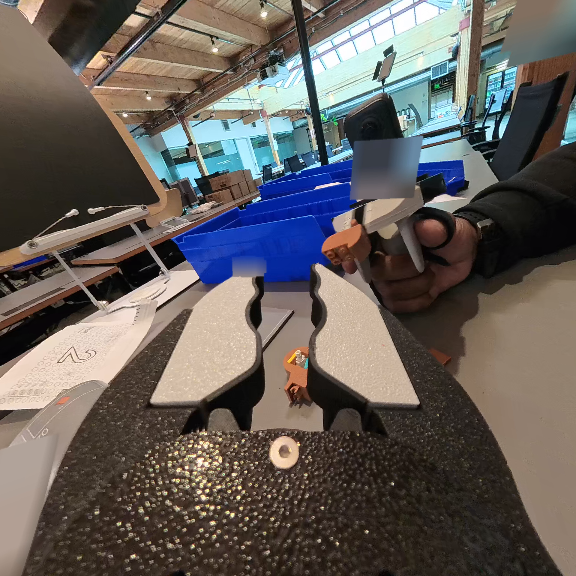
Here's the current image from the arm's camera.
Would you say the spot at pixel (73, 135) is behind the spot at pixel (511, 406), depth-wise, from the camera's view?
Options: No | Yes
Yes
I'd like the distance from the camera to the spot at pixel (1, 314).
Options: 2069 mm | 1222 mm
1222 mm
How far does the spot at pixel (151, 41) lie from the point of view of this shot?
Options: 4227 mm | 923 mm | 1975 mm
4227 mm
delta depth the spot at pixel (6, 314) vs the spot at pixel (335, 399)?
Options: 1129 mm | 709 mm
1129 mm
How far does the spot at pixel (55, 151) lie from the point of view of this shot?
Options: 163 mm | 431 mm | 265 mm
431 mm
